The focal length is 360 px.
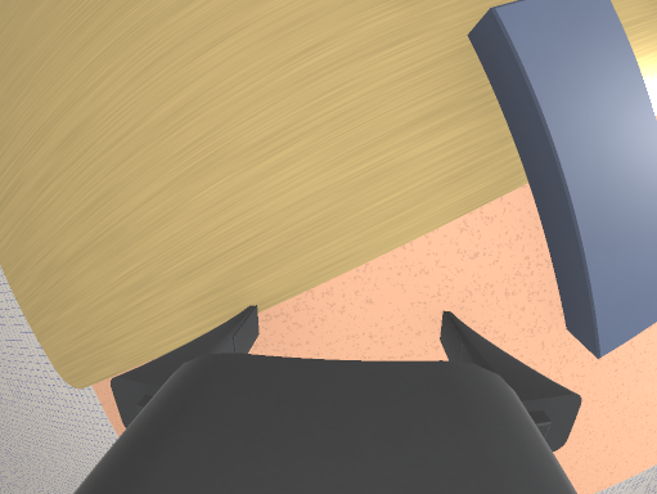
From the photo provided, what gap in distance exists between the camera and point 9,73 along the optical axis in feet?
0.46

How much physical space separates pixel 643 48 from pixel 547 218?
0.10 metres

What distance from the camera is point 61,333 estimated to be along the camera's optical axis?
174 mm

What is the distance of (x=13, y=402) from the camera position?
112.5 cm

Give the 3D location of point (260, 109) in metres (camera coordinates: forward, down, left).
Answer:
(0.133, -0.053, 0.027)

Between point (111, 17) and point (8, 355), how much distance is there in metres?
1.64

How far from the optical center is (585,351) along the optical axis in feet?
0.47

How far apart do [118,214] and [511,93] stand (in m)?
0.17

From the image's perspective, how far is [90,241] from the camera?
0.511ft

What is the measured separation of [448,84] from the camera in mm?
124

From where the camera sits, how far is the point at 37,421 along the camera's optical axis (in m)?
1.12

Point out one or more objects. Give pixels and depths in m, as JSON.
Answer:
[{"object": "block", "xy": [588, 158], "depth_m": 0.095}]

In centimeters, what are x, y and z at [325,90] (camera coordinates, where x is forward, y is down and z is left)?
(12.9, -5.9, 0.1)

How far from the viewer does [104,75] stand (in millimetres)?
135
